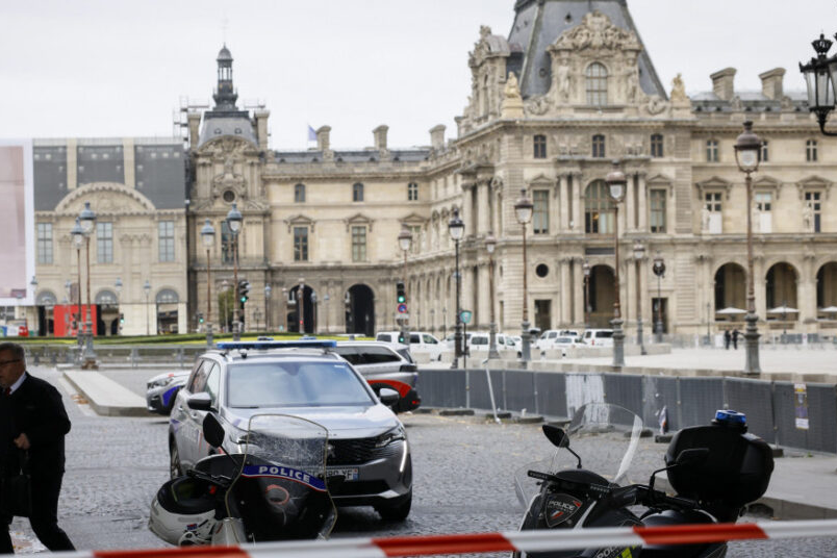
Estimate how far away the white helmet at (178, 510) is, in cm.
523.0
